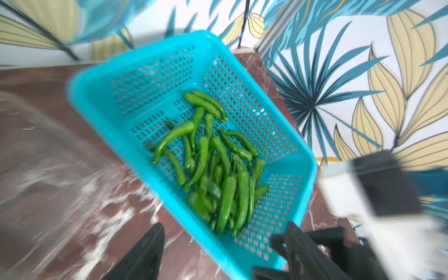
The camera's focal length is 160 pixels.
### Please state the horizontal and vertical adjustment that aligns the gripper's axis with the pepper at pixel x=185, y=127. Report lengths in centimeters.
7.5 centimeters left and 3.4 centimeters down

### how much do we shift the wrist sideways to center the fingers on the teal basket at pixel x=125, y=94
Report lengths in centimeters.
15.6 centimeters left

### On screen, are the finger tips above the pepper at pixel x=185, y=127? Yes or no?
no

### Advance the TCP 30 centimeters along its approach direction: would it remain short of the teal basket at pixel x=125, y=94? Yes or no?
no

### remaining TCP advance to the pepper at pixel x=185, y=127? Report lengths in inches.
approximately 9.0 inches

